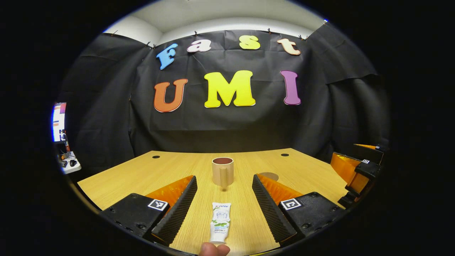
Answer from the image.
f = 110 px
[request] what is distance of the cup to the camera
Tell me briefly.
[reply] 304 mm or so.
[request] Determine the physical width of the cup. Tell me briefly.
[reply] Approximately 63 mm.
